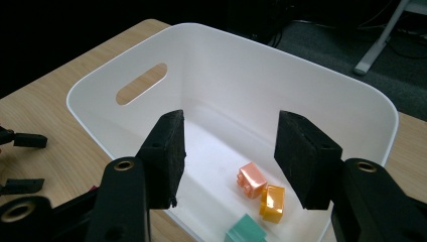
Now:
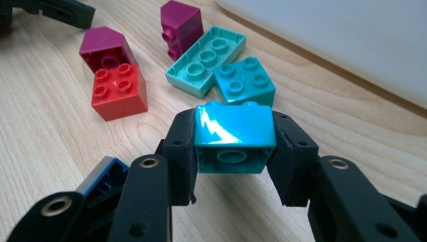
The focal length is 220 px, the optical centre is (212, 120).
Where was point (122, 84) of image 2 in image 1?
out of view
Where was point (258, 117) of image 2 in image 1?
out of view
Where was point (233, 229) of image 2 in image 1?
out of view
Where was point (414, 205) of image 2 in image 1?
out of view
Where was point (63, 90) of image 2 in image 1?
out of view
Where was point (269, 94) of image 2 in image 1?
out of view
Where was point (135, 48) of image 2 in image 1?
hidden
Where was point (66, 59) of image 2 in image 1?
hidden
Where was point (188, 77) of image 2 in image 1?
out of view
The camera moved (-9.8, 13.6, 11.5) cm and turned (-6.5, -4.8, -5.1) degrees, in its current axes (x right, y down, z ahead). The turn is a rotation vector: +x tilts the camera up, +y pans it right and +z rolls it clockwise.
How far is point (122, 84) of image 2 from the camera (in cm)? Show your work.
Match in image 1: out of view, so can't triangulate
Depth by eye: about 14.6 cm
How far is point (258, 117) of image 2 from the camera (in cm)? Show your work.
Match in image 1: out of view, so can't triangulate
Depth by eye: about 8.8 cm
